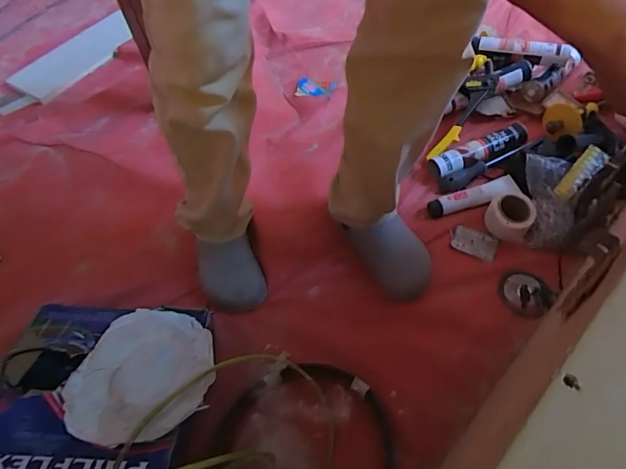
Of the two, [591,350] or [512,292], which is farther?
[512,292]

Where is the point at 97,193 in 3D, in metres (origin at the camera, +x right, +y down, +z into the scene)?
(-0.477, -0.090, 0.924)

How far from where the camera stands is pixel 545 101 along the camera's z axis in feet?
3.045

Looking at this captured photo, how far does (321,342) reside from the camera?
682 mm

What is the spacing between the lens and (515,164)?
32.86 inches

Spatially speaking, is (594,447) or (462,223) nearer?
(594,447)

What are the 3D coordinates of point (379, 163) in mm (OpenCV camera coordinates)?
(97, -103, 607)

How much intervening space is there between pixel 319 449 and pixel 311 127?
0.687 m

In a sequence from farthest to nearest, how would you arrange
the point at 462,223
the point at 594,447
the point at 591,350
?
the point at 462,223 → the point at 591,350 → the point at 594,447

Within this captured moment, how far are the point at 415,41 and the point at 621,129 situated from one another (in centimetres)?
65.3

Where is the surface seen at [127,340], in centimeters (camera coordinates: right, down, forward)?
(-26.7, 15.2, 60.1)

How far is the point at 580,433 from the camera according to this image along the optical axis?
0.216 meters

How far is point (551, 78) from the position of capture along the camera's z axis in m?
0.926

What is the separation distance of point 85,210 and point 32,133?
30.2 centimetres

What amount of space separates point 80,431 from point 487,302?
630mm

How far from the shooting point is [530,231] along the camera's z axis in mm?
745

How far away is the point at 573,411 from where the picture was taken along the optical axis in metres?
0.222

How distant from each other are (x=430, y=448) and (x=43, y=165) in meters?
0.986

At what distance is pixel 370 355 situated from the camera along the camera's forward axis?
0.672m

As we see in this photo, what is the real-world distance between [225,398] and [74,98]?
3.119 feet

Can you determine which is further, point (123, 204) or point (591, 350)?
point (123, 204)

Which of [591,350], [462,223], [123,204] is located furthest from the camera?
[123,204]

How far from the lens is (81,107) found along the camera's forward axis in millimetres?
1099
